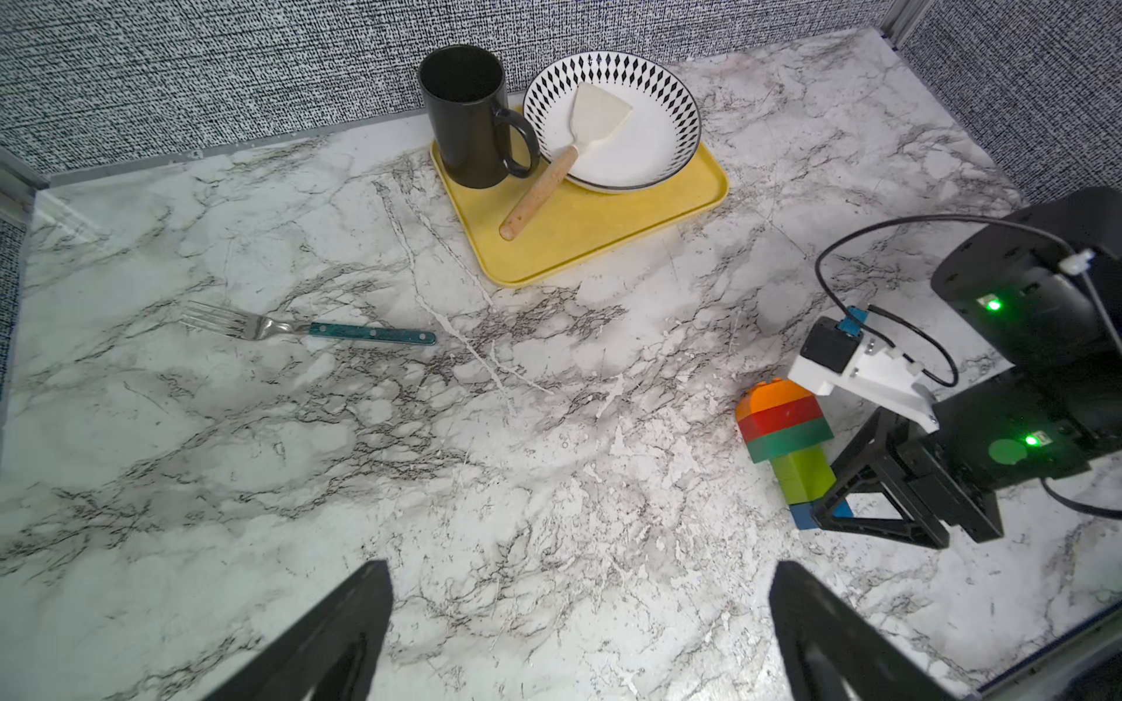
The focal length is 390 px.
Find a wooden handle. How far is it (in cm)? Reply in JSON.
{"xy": [558, 169], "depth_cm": 37.3}
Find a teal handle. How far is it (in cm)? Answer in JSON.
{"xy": [411, 337], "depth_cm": 36.6}
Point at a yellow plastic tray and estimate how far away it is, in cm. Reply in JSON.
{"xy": [582, 222], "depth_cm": 42.8}
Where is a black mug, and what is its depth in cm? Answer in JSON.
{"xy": [461, 76], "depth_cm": 39.5}
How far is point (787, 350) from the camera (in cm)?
39.5
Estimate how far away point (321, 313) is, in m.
0.375
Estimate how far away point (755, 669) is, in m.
0.298
